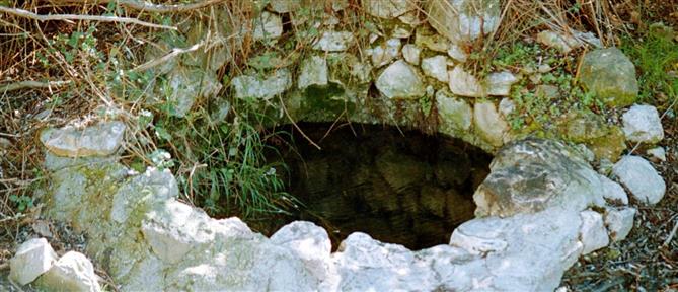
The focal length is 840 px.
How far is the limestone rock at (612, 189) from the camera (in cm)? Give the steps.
Opposite edges: (599, 175), (628, 203)
Physical span ≈ 16.4 cm
Apparent span = sqrt((628 - 599)^2 + (203 - 175)^2) = 40 px
Depth = focal length * physical span / apparent span = 840 * 16.4 / 40 = 344.4 cm
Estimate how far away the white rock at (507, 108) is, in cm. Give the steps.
Opposite edges: (507, 97), (507, 116)
Physical span ≈ 8.6 cm
Apparent span = 116 - 97 = 19 px
Depth = focal length * physical span / apparent span = 840 * 8.6 / 19 = 380.2 cm
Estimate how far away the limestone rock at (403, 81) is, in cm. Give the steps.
Opposite edges: (374, 83), (423, 83)
Physical span ≈ 24.2 cm
Apparent span = 423 - 374 = 49 px
Depth = focal length * physical span / apparent span = 840 * 24.2 / 49 = 414.9 cm
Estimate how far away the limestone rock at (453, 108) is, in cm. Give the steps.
Opposite edges: (437, 91), (469, 129)
Physical span ≈ 24.4 cm
Apparent span = sqrt((469 - 437)^2 + (129 - 91)^2) = 50 px
Depth = focal length * physical span / apparent span = 840 * 24.4 / 50 = 409.9 cm
